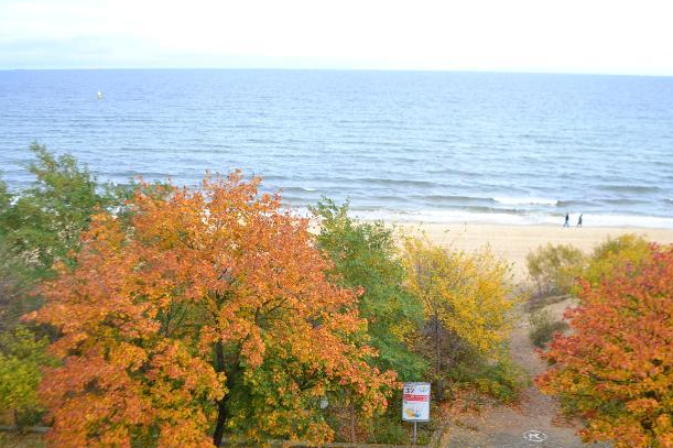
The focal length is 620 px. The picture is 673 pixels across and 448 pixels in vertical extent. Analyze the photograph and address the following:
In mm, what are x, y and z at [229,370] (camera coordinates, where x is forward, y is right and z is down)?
(14105, -2405, 3314)

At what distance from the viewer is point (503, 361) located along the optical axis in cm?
2165

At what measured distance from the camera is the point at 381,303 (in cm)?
1818

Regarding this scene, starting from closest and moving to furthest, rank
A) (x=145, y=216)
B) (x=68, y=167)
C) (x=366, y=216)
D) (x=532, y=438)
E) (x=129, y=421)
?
(x=129, y=421) < (x=145, y=216) < (x=532, y=438) < (x=68, y=167) < (x=366, y=216)

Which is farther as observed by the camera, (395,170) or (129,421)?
(395,170)

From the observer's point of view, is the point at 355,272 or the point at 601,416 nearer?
the point at 601,416

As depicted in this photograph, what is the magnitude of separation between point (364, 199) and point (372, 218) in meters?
6.90

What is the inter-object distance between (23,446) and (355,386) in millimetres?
9813

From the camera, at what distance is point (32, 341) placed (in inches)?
667

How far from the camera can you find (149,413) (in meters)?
11.9

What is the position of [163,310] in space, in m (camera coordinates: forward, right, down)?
(13.27, -3.63, 1.84)

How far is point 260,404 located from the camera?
1314cm

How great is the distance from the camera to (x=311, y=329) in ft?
44.6

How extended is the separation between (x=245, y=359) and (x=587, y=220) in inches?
1837

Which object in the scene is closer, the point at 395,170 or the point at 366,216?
the point at 366,216

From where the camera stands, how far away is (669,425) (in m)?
11.7

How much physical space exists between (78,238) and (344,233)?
29.3 ft

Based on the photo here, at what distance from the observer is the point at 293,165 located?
247ft

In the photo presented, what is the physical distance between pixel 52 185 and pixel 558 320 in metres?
20.9

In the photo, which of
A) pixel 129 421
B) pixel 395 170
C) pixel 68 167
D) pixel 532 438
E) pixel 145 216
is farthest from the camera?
pixel 395 170

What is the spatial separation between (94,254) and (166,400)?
3738 mm

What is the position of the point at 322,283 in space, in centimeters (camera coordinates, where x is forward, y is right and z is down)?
(1373, -31, 132)

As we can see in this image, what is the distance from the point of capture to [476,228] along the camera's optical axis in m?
49.7
